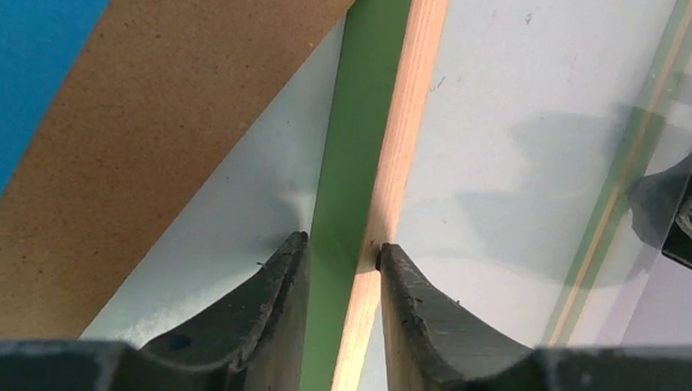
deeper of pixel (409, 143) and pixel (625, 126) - pixel (625, 126)
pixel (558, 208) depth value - 33.2 centimeters
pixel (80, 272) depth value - 10.6 centimeters
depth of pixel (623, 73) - 31.7 centimeters
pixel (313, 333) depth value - 16.1 centimeters
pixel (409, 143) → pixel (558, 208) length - 22.8 centimeters
